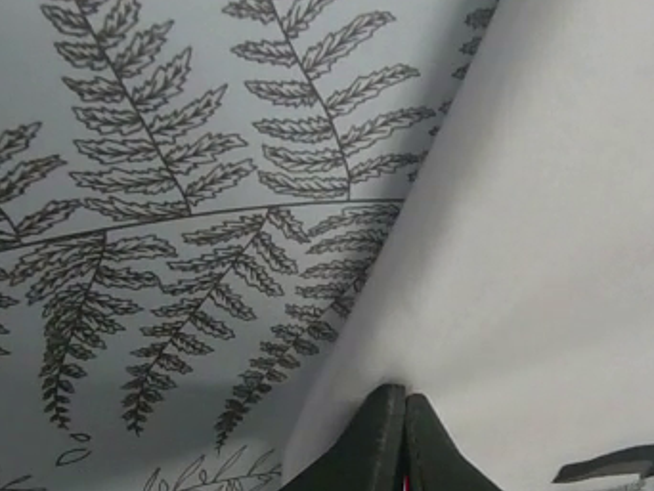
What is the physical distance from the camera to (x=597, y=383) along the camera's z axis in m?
0.171

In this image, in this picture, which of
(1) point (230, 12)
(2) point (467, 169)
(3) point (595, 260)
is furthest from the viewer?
(3) point (595, 260)

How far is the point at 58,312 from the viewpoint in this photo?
4.15 inches

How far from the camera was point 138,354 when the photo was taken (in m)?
0.116

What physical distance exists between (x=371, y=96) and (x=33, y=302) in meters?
0.053

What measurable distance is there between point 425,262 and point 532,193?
21mm

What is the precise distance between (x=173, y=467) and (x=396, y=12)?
87 millimetres

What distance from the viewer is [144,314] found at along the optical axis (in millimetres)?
112

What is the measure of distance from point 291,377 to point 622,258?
0.223 feet

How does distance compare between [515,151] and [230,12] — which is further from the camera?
[515,151]

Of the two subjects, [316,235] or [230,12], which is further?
[316,235]

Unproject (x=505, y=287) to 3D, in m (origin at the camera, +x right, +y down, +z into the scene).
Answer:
(0.032, 0.007, 0.131)

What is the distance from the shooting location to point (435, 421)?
11.6cm

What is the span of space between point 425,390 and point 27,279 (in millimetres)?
73

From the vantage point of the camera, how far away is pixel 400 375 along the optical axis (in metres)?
0.133

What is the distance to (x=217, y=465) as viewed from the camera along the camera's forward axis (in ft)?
0.462

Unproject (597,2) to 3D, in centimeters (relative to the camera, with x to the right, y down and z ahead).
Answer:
(3.7, -3.3, 10.2)

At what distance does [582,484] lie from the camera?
0.192m

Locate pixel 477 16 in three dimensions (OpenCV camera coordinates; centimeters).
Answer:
(2.1, -3.2, 10.7)

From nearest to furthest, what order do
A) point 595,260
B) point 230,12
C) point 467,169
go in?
point 230,12, point 467,169, point 595,260

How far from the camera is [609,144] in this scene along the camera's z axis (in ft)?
0.397

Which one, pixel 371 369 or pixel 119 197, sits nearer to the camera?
pixel 119 197

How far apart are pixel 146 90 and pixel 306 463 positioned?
7.9 cm
